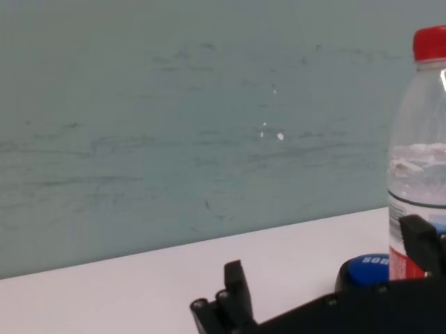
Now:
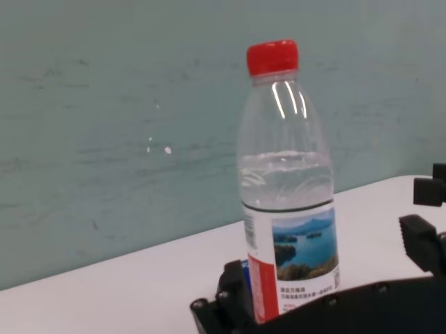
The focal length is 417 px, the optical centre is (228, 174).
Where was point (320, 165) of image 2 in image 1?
out of view
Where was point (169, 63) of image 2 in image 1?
[289, 48]
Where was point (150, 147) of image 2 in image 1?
[263, 132]
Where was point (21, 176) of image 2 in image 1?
[147, 153]
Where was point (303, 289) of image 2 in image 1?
out of view
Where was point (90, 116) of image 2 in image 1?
[211, 99]
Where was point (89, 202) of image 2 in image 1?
[203, 182]
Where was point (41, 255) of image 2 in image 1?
[158, 228]
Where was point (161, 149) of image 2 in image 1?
[274, 135]
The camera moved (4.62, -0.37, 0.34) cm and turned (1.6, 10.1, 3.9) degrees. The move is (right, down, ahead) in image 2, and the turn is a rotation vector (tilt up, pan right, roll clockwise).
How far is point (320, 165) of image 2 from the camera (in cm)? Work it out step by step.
In image 1: out of view, so can't triangulate
Depth ≈ 25.9 cm
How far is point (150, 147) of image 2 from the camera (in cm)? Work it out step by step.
In image 1: (263, 132)
Lens distortion: small
Corrected for the turn = (263, 132) rotated by (-1.6, -10.1, -3.9) degrees = (187, 144)
Parallax in x = 187 - 150 = 37 px
Pixels from centre = 187 - 228 = -41 px
Depth = (focal length · move right - pixels from centre · move ahead) / parallax = (417 · 4.62 - (-41) · 0.34) / 37 = (1926.54 - (-13.94)) / 37 = 1940.48 / 37 = 52.4 cm
